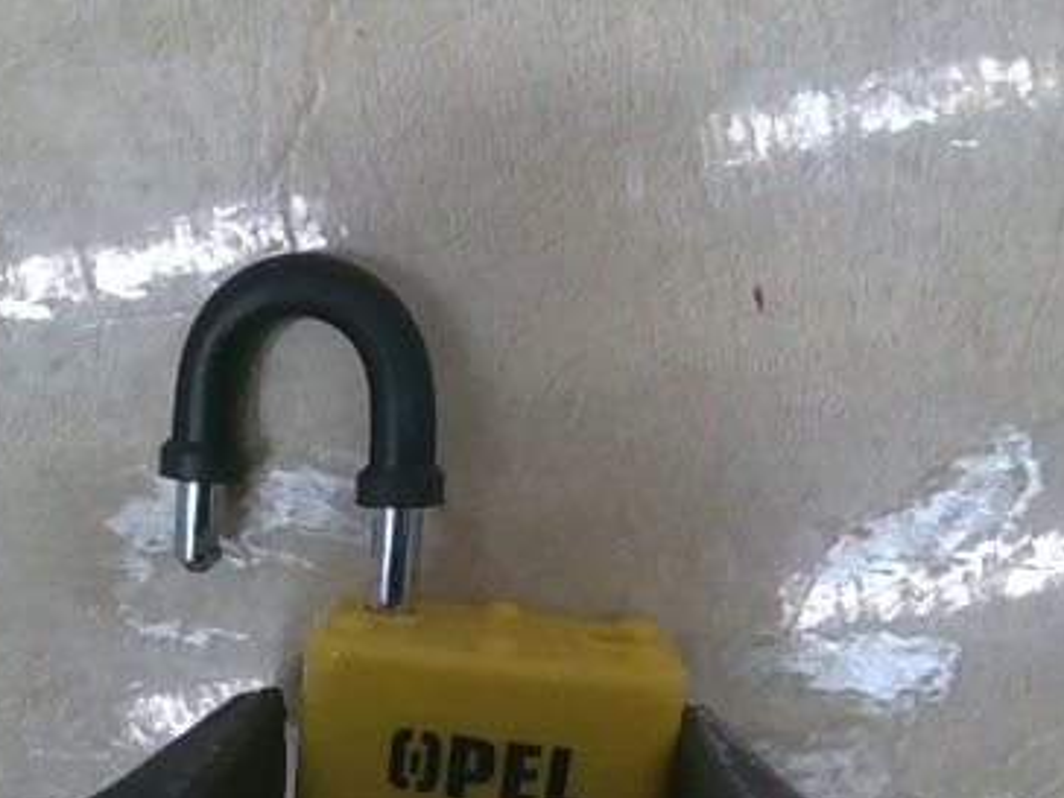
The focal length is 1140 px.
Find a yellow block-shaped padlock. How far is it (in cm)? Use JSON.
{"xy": [489, 746], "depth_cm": 13.0}
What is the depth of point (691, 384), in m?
0.142
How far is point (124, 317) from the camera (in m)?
0.143
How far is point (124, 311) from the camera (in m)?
0.143
